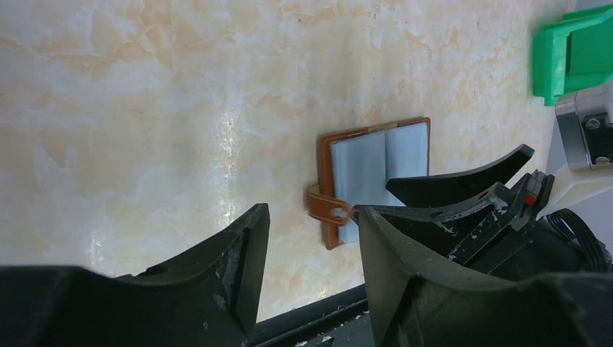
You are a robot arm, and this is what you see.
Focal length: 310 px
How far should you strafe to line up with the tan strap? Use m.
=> 0.013 metres to the right
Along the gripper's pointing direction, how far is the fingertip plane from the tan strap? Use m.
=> 0.059 metres
